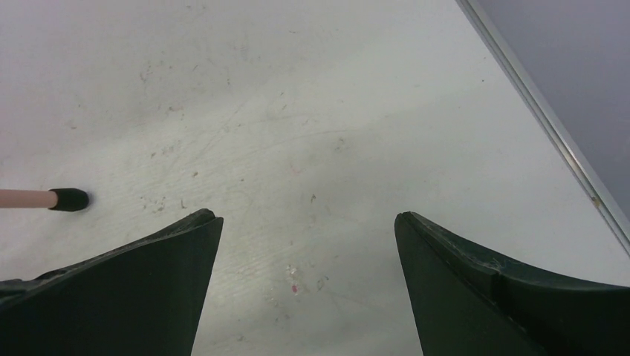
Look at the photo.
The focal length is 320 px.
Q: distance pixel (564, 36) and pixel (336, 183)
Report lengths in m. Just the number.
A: 0.262
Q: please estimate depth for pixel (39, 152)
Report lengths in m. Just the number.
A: 0.295
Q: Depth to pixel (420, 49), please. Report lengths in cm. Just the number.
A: 32.7
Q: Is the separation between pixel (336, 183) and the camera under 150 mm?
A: No.
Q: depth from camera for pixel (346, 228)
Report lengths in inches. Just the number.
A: 10.5
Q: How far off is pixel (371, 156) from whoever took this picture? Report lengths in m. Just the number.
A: 0.288
